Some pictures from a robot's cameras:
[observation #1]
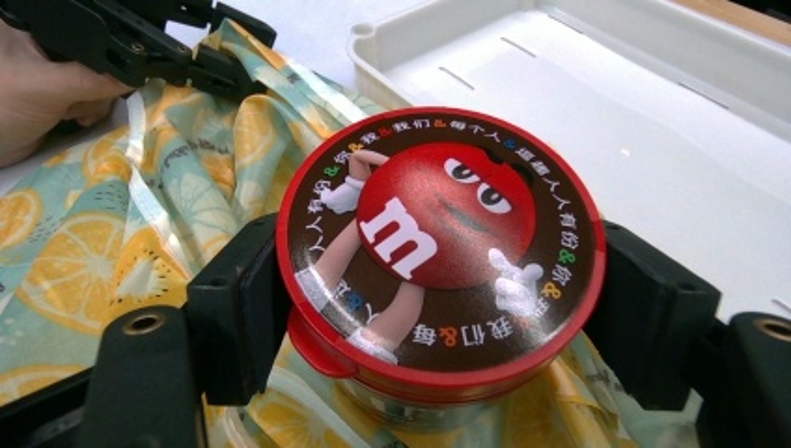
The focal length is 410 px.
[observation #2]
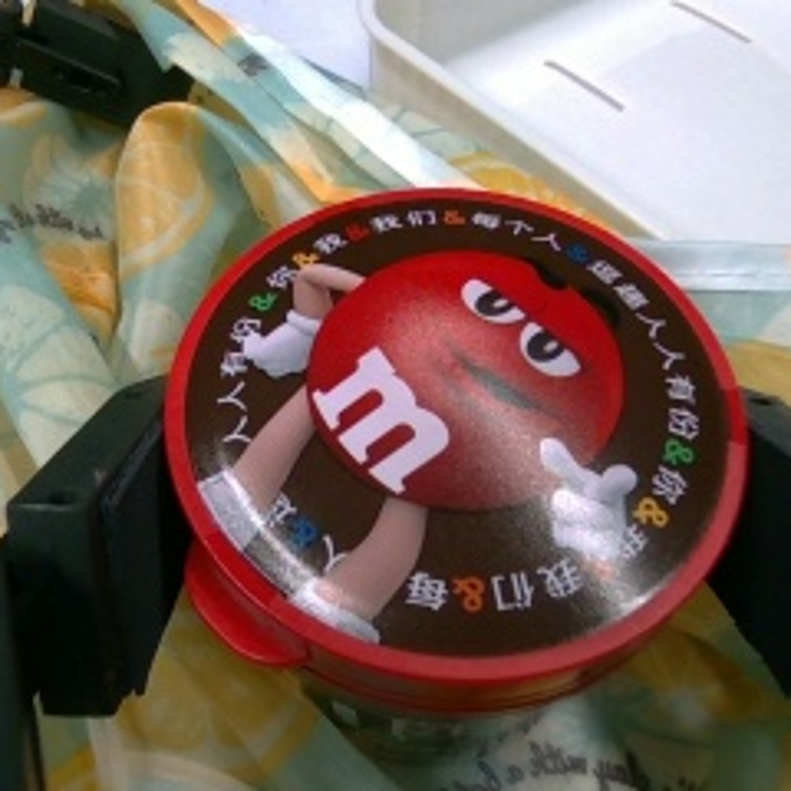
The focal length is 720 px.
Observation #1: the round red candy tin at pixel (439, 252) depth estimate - 80 mm
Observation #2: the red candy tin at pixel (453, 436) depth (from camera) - 78 mm
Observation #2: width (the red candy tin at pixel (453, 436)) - 62 mm
